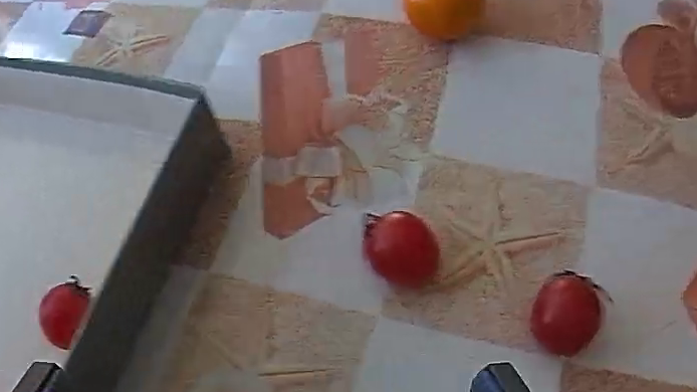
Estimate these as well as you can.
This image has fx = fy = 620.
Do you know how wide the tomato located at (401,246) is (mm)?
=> 24 mm
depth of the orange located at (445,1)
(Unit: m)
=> 0.229 m
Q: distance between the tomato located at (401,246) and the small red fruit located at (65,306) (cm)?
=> 11.2 cm
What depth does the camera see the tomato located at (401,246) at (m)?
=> 0.189 m
